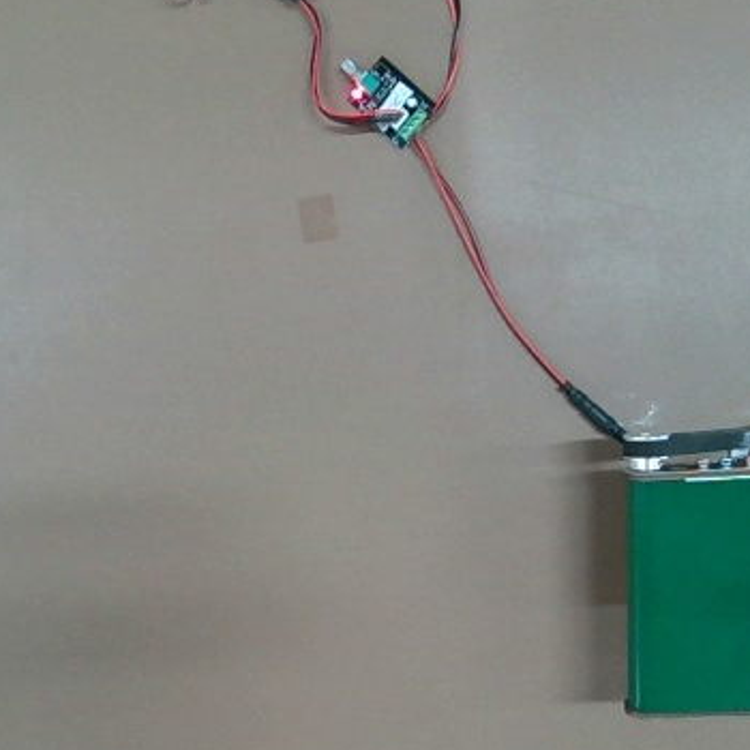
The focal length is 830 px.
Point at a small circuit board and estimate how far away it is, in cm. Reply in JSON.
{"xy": [382, 91], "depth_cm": 53.5}
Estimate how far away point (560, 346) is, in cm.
55.8
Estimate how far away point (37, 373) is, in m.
0.589
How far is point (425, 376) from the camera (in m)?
0.569
